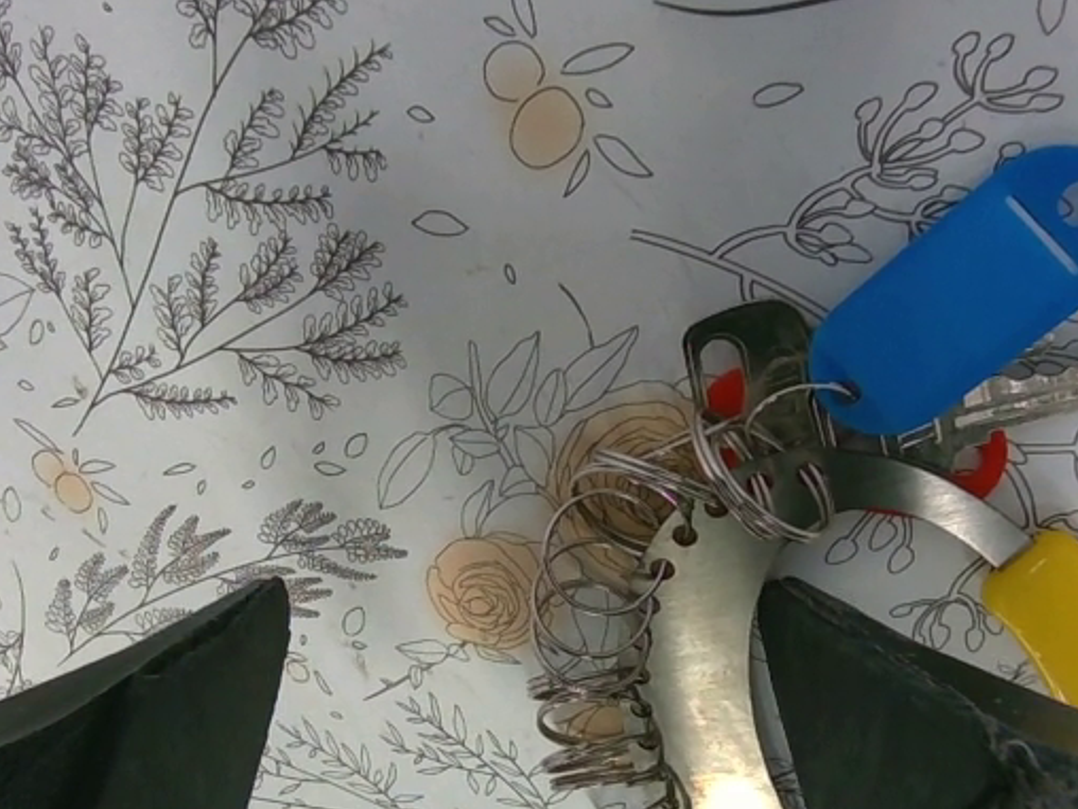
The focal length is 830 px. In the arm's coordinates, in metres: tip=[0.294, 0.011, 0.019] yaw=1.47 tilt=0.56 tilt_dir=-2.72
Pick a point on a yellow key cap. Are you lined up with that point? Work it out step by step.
Yellow key cap: at (1055, 595)
Spot straight below the gripper: (552, 560)
Offset right in the image ≈ 0.085 m
Offset up in the image ≈ 0.009 m (as if seen from straight overhead; perspective puts the point's pixel below the landing spot)
Image right, in the arm's axes = (cos(yaw), sin(yaw)) = (cos(1.47), sin(1.47)) = (0.101, 0.995)
Image up, in the arm's axes = (-sin(yaw), cos(yaw)) = (-0.995, 0.101)
Move = offset right · image right + offset up · image up = 0.085 · (0.101, 0.995) + 0.009 · (-0.995, 0.101) = (0.000, 0.085) m
New position = tip + move = (0.294, 0.011) + (0.000, 0.085) = (0.294, 0.096) m
Length of the move = √(0.000² + 0.085²) = 0.085 m
Lined up (within 0.02 m)? 0.085 ≥ 0.02, so no
